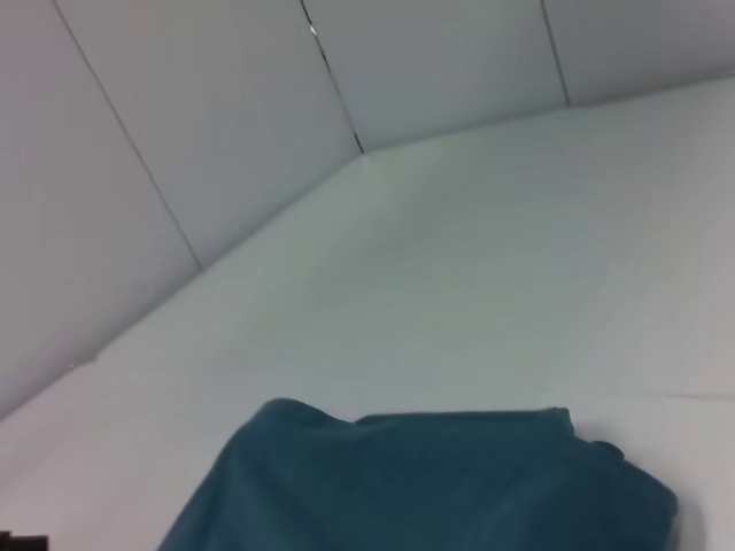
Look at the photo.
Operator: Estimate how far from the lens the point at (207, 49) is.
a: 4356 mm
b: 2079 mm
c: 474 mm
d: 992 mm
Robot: d
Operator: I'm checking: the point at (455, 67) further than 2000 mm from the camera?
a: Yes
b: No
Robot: b
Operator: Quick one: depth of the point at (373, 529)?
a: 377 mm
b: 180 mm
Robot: a
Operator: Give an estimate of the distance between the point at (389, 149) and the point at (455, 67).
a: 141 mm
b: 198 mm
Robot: b
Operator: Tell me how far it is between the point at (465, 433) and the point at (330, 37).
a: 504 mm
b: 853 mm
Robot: b
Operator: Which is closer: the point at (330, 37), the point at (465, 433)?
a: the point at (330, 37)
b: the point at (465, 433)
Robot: b
